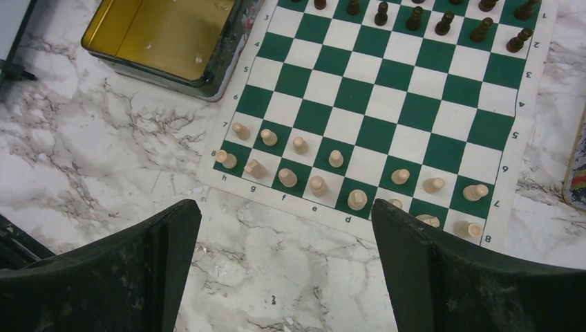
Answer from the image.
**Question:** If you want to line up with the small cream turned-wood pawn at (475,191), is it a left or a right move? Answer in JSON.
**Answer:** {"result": "right"}

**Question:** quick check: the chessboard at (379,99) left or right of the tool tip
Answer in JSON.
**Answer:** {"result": "right"}

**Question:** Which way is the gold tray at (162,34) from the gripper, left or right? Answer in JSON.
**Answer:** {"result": "left"}

